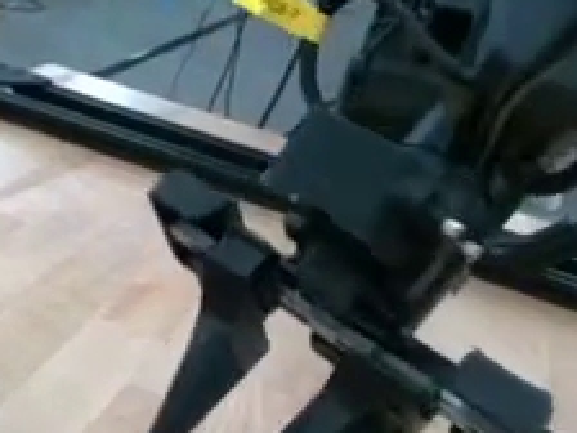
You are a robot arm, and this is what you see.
### Give me the direct distance from the surface at (x=323, y=184) to the surface at (x=549, y=88). A rough figure will do. Tell me briefly.
That's roughly 77 millimetres.

### depth of the surface at (x=323, y=184)
A rough figure will do. Tell me briefly.
It's about 280 millimetres away.

### Is the surface at (x=276, y=168) more than 100 millimetres from where the picture was taken?
yep

### Measure the surface at (x=276, y=168) to the surface at (x=140, y=192), straight line. A rough figure will do. Tell me briefly.
About 418 millimetres, straight-line.

